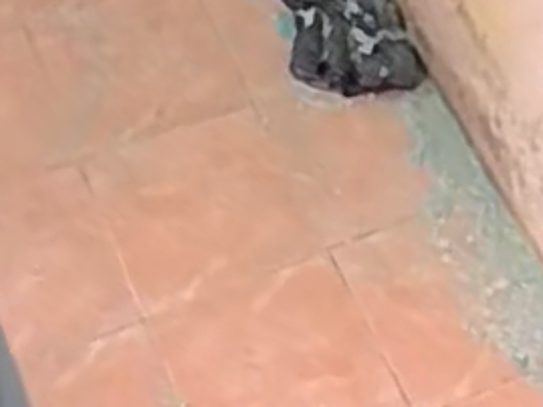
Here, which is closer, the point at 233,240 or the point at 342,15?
the point at 233,240

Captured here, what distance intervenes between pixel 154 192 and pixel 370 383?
447 mm

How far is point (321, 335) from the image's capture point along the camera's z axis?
5.586 feet

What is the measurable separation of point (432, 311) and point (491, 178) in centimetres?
23.4

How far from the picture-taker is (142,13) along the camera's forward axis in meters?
1.973

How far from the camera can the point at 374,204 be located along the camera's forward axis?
5.956 feet

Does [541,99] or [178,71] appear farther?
[178,71]

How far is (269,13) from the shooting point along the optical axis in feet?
6.610

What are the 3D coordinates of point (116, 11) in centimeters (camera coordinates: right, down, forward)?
(-26.3, -32.7, 197.9)

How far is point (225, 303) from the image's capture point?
172.3 cm

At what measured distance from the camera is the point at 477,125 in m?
1.787

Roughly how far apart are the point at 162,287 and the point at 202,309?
68mm

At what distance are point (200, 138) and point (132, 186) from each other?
136mm

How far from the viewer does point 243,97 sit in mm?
1901

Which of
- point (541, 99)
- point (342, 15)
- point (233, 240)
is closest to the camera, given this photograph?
point (541, 99)

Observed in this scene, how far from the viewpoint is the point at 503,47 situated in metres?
1.645

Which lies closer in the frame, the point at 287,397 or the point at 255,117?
the point at 287,397

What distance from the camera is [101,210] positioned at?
1781 millimetres

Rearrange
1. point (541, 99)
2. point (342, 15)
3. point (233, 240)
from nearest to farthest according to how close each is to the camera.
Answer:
point (541, 99)
point (233, 240)
point (342, 15)

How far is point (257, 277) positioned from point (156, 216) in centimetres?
18.2

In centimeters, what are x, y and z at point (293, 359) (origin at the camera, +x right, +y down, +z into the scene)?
(3.2, 22.4, 168.3)

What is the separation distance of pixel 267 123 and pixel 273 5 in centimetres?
25.7

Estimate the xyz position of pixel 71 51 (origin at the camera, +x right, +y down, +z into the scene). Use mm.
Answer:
(-326, -249, 1913)
